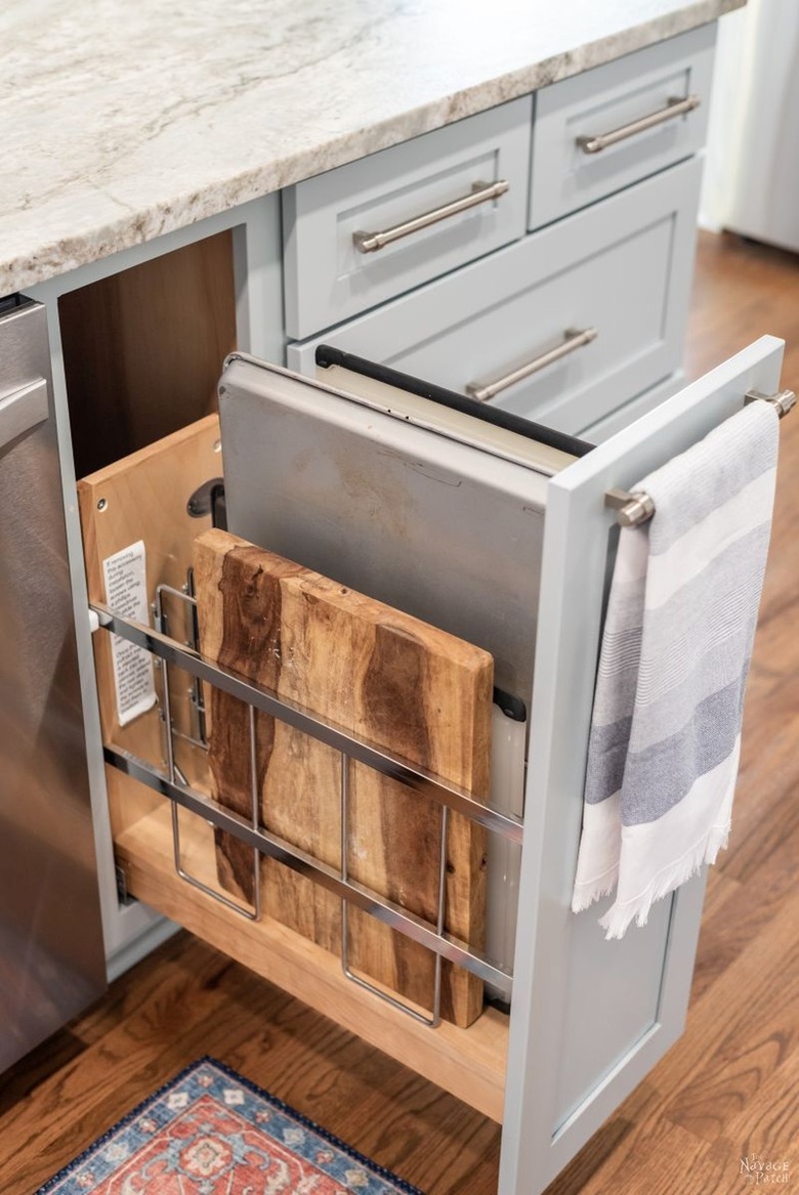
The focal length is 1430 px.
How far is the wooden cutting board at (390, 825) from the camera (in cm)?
108.8
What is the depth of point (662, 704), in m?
0.95
